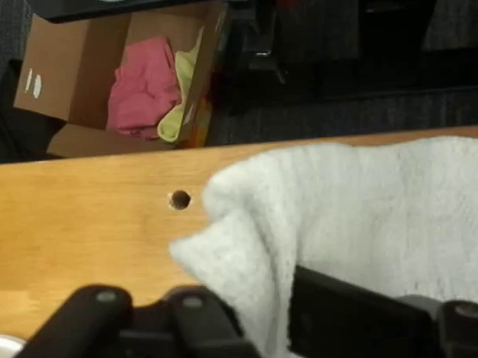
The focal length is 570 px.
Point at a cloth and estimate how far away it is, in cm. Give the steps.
Location: (145, 95)
Edges: (134, 136), (160, 37)
Size in the image = sqrt((160 - 134)**2 + (136 - 37)**2) = 102 px
Actual size ~ 20.9 cm
Depth = focal length * actual size / size in the image = 570 * 20.9 / 102 = 116.8 cm
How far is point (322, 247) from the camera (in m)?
0.17
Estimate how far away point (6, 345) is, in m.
0.29
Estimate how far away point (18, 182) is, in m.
0.30
